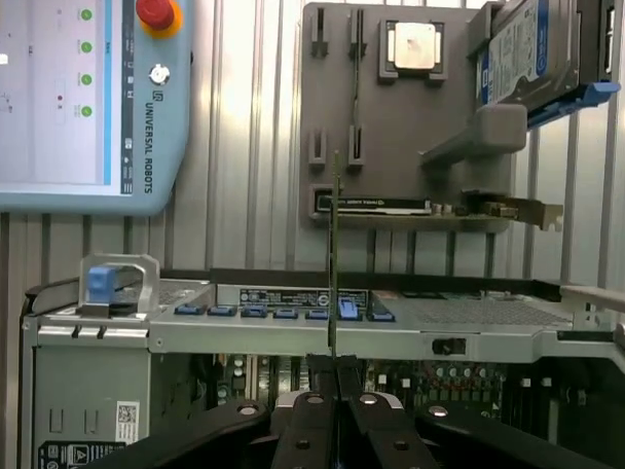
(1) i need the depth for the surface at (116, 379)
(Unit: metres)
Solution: 0.232 metres or so.
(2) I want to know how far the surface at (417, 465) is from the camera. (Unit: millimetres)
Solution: The surface at (417, 465) sits about 74 millimetres away.
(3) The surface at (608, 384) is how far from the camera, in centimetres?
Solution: Roughly 31.3 centimetres.
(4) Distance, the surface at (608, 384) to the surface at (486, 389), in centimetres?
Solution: Roughly 10.2 centimetres.
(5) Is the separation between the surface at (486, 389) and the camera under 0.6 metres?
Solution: yes
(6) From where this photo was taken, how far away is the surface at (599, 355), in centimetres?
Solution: It's roughly 25.1 centimetres from the lens.
